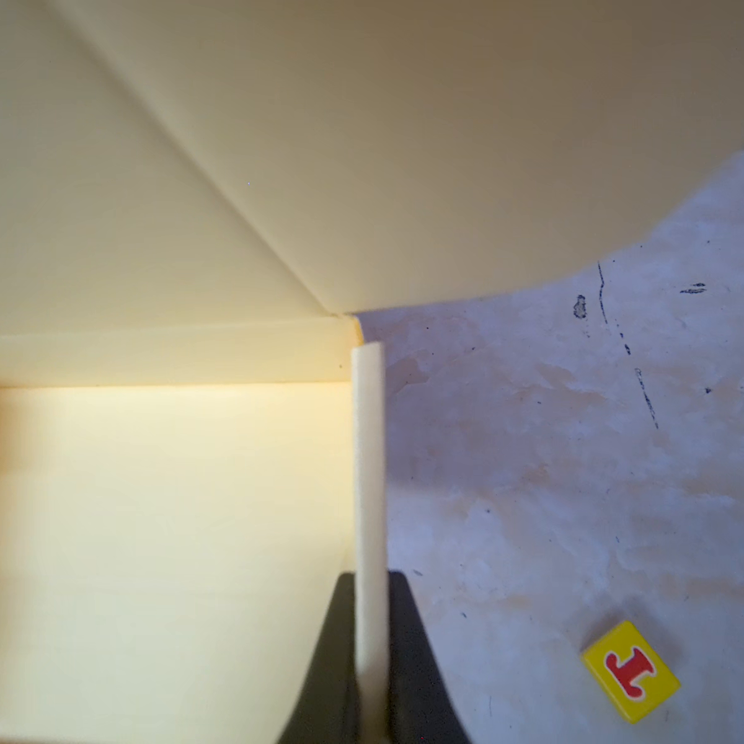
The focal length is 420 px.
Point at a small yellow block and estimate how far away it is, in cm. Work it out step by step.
Position in the image: (633, 673)
Edge pixels: (605, 690), (655, 651)
Apparent size = sqrt((655 - 605)^2 + (690 - 651)^2) = 63 px
Actual size ≈ 2.9 cm
Depth = focal length * actual size / apparent size = 420 * 2.9 / 63 = 19.3 cm
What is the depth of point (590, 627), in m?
0.23
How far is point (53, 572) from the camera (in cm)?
12.5
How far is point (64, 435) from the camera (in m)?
0.14
